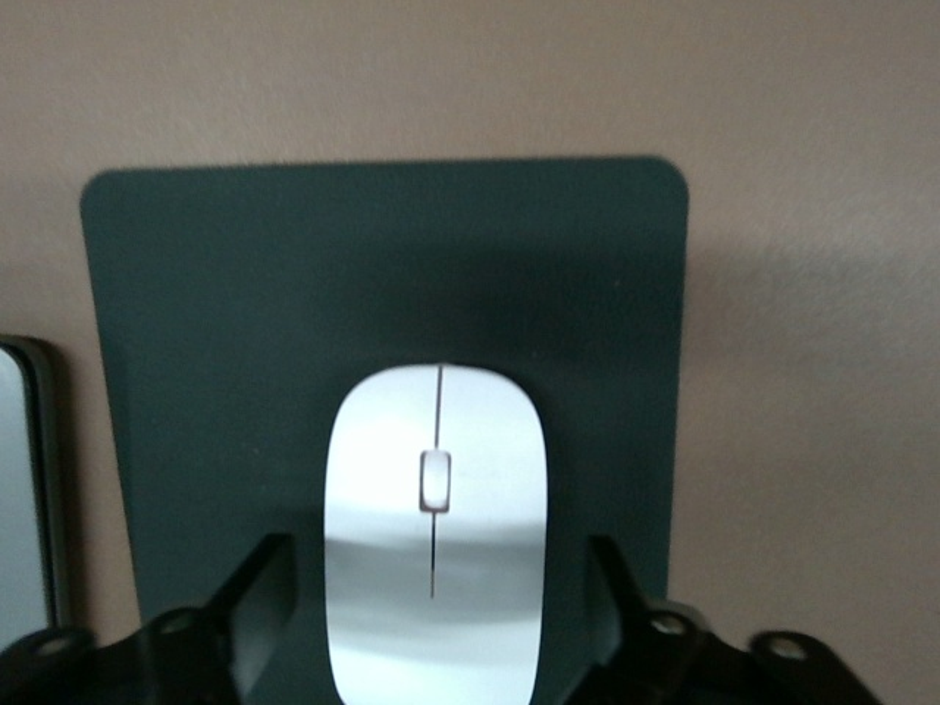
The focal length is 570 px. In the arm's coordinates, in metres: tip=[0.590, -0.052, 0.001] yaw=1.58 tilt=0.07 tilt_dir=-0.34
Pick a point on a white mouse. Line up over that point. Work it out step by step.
White mouse: at (436, 514)
Where the gripper would land: (438, 574)
Gap right in the picture ≈ 0.001 m
Gap up in the picture ≈ 0.022 m
Picture right, in the arm's axes = (cos(yaw), sin(yaw)) = (cos(1.58), sin(1.58)) = (-0.009, 1.000)
Picture up, in the arm's axes = (-sin(yaw), cos(yaw)) = (-1.000, -0.009)
Move = gap right × picture right + gap up × picture up = 0.001 × (-0.009, 1.000) + 0.022 × (-1.000, -0.009) = (-0.022, 0.001) m
Target = tip + move = (0.590, -0.052) + (-0.022, 0.001) = (0.568, -0.051) m
Distance to move = √((-0.022)² + 0.001²) = 0.022 m
Lined up before the move (within 0.02 m)? 0.022 ≥ 0.02, so no
